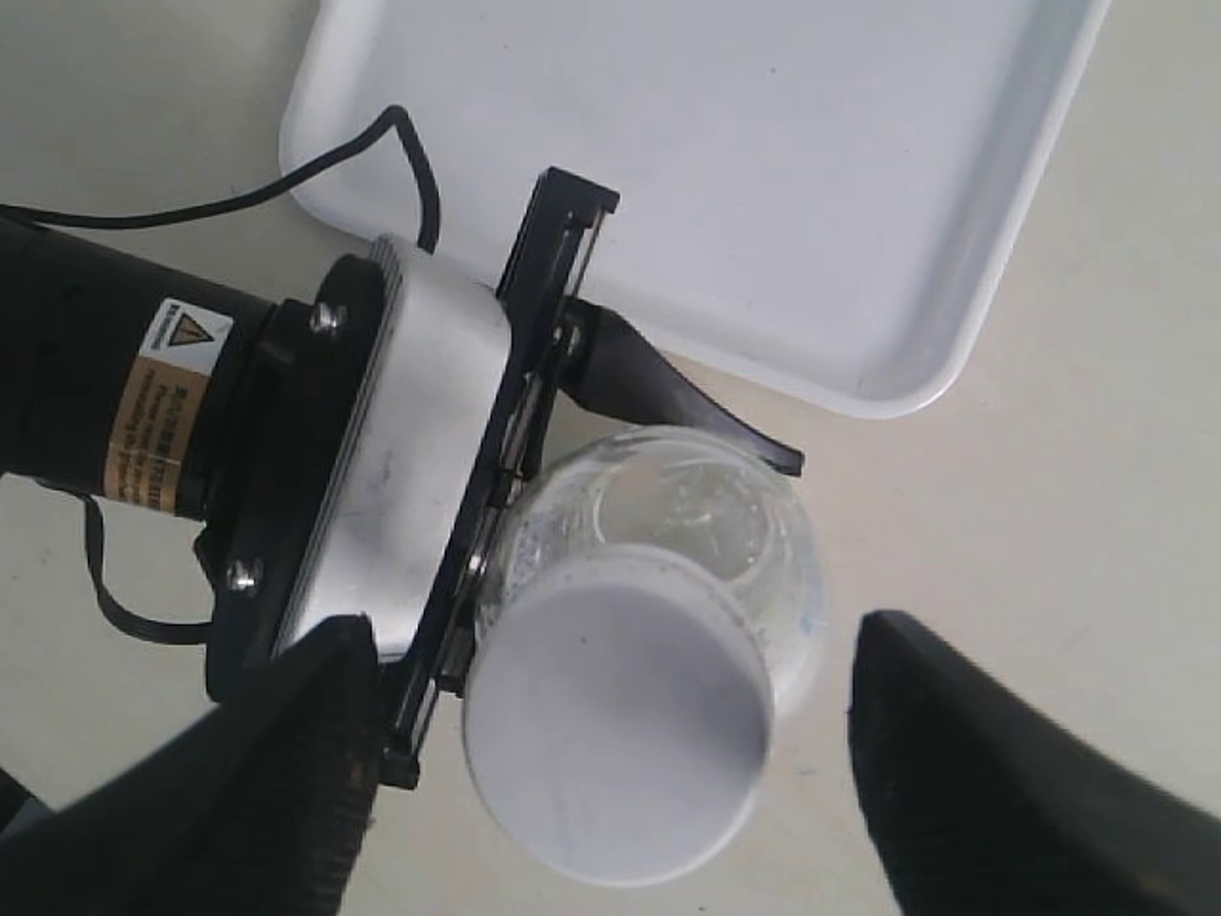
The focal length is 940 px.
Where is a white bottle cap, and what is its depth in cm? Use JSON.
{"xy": [617, 720], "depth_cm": 11.7}
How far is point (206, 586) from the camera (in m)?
0.374
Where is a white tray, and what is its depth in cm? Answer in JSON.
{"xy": [825, 163], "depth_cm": 33.6}
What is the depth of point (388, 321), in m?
0.149
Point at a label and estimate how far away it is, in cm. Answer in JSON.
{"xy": [184, 342], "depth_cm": 20.5}
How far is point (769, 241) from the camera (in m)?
0.339
